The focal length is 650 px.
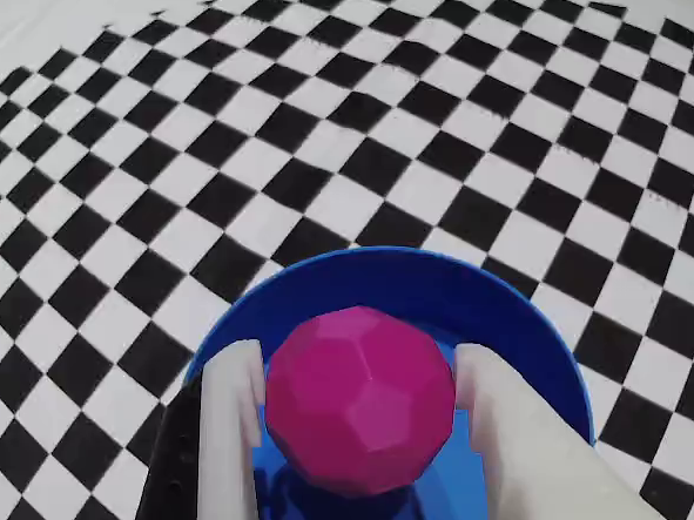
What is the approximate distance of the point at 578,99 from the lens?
247mm

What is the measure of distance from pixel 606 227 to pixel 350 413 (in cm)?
14.5

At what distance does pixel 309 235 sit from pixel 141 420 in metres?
0.085

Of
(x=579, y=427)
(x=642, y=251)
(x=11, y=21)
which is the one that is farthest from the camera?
(x=11, y=21)

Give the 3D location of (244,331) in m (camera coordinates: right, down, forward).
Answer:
(-0.028, 0.019, 0.173)

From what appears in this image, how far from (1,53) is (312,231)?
0.763 ft

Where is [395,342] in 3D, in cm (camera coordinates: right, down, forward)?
(0.9, 1.5, 12.0)

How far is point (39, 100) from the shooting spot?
268mm

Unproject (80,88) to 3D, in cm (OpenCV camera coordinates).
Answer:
(-12.8, -8.0, 26.8)

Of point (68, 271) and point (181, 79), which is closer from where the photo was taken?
point (68, 271)

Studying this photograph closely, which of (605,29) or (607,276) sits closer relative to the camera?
(607,276)

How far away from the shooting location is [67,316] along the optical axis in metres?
0.205

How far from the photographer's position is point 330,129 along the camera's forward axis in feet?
0.795

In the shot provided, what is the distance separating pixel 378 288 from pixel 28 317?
129 millimetres

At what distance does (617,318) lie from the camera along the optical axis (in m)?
0.196

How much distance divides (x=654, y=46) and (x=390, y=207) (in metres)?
0.164

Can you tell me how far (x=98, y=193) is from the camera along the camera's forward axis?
9.21 inches

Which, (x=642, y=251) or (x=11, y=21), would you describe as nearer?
(x=642, y=251)

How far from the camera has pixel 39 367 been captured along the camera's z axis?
195mm

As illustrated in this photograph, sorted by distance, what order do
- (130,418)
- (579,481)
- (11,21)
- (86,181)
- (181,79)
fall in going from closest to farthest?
(579,481)
(130,418)
(86,181)
(181,79)
(11,21)

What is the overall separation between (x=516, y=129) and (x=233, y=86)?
117mm

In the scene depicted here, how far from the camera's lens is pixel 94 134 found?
0.251m

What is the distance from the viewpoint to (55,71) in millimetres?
279
